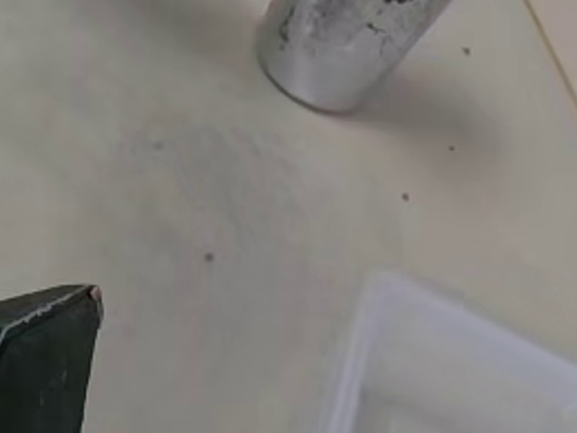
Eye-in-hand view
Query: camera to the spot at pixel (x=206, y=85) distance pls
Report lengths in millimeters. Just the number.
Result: 337
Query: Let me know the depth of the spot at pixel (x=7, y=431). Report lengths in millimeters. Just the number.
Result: 74
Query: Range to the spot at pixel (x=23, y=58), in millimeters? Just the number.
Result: 307
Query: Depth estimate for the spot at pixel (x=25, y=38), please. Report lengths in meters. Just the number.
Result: 0.312
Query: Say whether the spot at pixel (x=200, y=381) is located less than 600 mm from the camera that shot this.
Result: Yes
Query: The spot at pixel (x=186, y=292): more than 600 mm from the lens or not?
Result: No
